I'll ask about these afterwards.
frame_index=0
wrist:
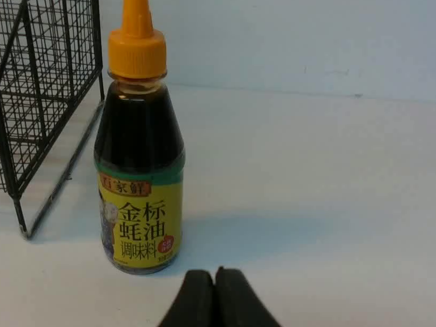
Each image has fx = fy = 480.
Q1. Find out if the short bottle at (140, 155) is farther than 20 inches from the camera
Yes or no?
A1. No.

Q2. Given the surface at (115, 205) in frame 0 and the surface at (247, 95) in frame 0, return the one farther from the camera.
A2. The surface at (247, 95) in frame 0.

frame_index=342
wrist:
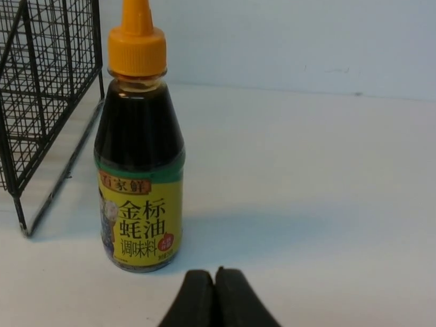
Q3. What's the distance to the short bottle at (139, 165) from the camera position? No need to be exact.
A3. Around 12 inches.

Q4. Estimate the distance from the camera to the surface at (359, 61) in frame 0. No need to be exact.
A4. Around 23 inches.

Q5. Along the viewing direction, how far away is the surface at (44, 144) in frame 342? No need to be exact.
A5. Around 16 inches.

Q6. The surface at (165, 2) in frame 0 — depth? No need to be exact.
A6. Around 22 inches.

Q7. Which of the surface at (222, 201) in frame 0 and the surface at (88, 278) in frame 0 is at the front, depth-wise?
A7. The surface at (88, 278) in frame 0.

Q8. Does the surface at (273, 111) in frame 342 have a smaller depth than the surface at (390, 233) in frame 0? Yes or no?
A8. No.

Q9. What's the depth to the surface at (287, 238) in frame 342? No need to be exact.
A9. Around 16 inches.

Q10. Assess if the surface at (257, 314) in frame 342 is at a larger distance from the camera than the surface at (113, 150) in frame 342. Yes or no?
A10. No.

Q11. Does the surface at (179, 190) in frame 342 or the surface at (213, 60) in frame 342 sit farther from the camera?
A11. The surface at (213, 60) in frame 342.

